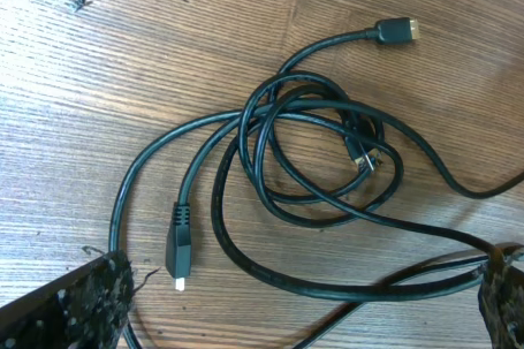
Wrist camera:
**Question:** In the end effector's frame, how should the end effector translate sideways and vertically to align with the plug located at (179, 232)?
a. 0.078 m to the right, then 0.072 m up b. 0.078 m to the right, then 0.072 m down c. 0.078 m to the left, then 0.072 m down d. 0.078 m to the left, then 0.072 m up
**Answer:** c. 0.078 m to the left, then 0.072 m down

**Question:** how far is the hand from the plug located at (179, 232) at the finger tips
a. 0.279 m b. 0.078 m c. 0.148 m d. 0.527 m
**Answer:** c. 0.148 m

